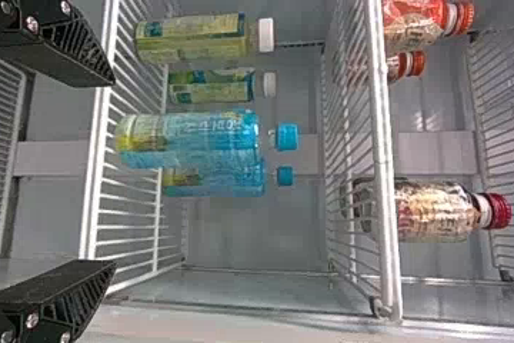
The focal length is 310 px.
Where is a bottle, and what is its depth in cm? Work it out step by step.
Pixel: (220, 37)
Endpoints: (136, 42), (272, 33)
Size in the image = √((272 − 136)² + (42 − 33)²) = 136 px
Real size ≈ 17.4 cm
Distance = focal length × real size ÷ size in the image = 310 × 17.4 ÷ 136 = 39.7 cm
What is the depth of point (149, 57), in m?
0.408
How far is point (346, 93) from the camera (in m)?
0.444
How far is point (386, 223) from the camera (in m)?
0.262
